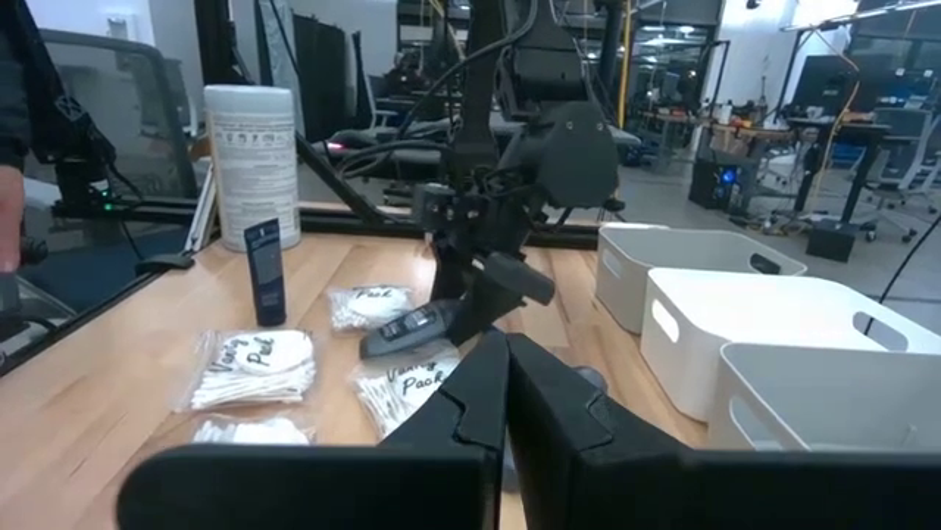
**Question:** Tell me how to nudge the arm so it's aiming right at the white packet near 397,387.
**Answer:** 62 millimetres to the left, then 153 millimetres down

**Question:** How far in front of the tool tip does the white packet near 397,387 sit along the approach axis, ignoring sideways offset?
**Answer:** approx. 205 millimetres

